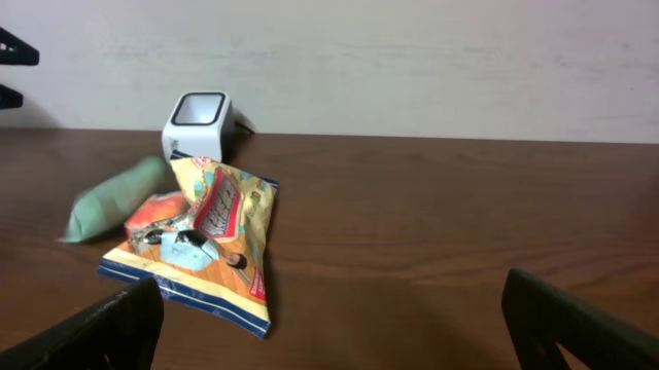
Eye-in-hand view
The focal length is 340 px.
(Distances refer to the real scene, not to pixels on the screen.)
Q1. Checking: how far is the point at (186, 227) from the point at (390, 264)? A rough figure will do.
A1. 19 centimetres.

Q2. Distance of the point at (186, 227) from the lens? A rough figure will do.
A2. 26 centimetres.

Q3. Report the depth value at the point at (480, 330). A rough figure will do.
A3. 26 centimetres.

Q4. Say the depth of the point at (615, 162). A rough figure will do.
A4. 50 centimetres.

Q5. Depth to the point at (390, 264), please. A rough figure will do.
A5. 33 centimetres.

Q6. what is distance of the point at (461, 23) to the camera
A rough figure will do.
A6. 50 centimetres.

Q7. What's the depth to the point at (219, 108)? A rough figure will do.
A7. 51 centimetres.

